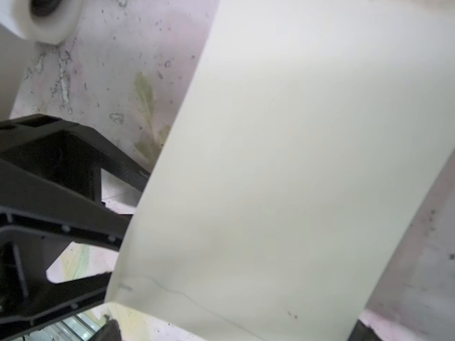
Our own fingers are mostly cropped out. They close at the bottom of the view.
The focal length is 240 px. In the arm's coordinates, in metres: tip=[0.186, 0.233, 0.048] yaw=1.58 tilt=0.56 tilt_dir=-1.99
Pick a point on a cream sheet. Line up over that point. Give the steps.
Cream sheet: pixel (338, 91)
Spot straight below the gripper: (266, 279)
Gap right in the image: about 0.028 m
Gap up in the image: about 0.086 m
Image right, in the arm's axes = (cos(yaw), sin(yaw)) = (cos(1.58), sin(1.58)) = (-0.009, 1.000)
Image up, in the arm's axes = (-sin(yaw), cos(yaw)) = (-1.000, -0.009)
Move = gap right * image right + gap up * image up = 0.028 * (-0.009, 1.000) + 0.086 * (-1.000, -0.009) = (-0.086, 0.027) m
New position = tip + move = (0.186, 0.233) + (-0.086, 0.027) = (0.100, 0.260) m
Length of the move = sqrt((-0.086)^2 + 0.027^2) = 0.090 m
Lined up before moving (within 0.02 m)? 0.090 >= 0.02, so no
